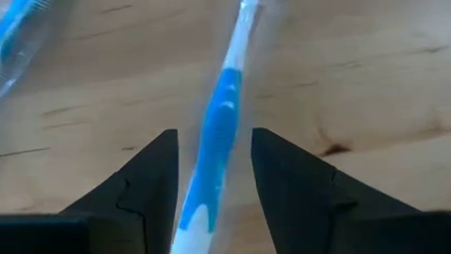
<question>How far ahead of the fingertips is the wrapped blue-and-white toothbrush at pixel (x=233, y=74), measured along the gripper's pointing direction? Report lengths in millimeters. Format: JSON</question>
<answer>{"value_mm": 23}</answer>
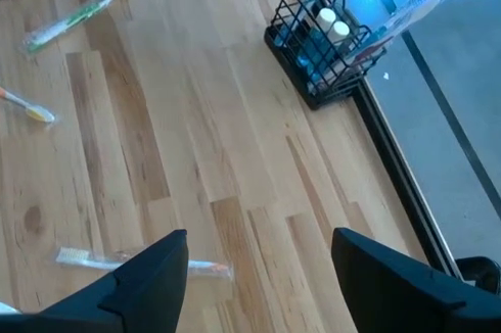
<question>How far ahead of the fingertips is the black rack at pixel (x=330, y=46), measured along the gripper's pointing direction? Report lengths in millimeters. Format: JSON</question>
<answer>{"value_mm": 382}</answer>
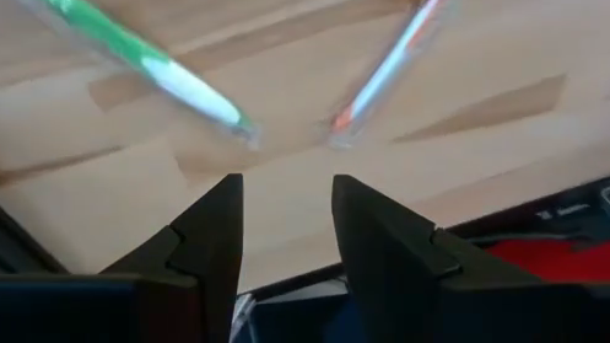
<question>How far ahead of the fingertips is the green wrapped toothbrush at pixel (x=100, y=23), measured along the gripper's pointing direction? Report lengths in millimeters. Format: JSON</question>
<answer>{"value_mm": 86}</answer>
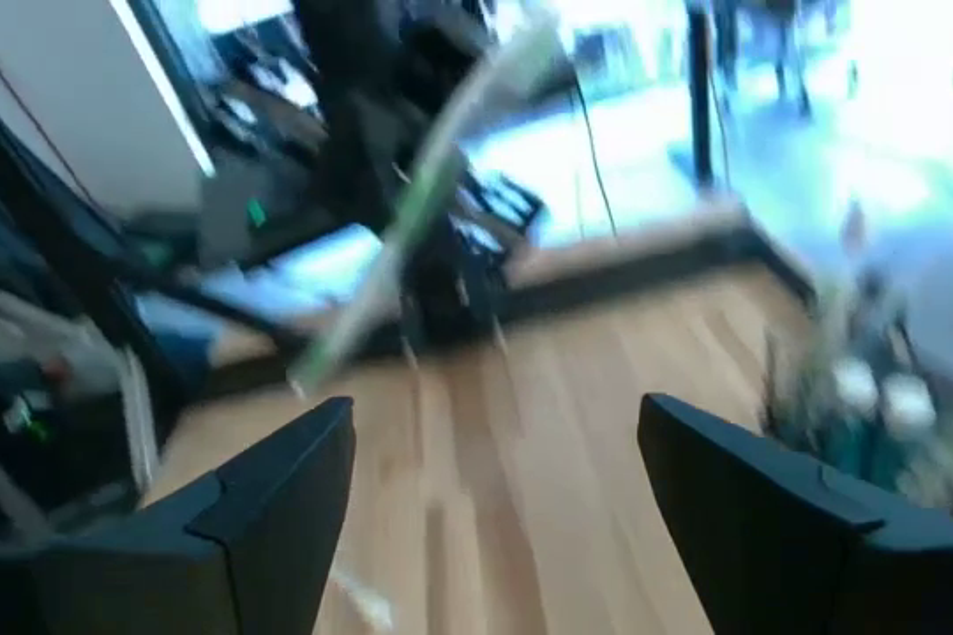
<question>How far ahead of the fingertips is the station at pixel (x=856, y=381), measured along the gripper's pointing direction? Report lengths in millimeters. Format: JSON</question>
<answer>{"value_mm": 234}</answer>
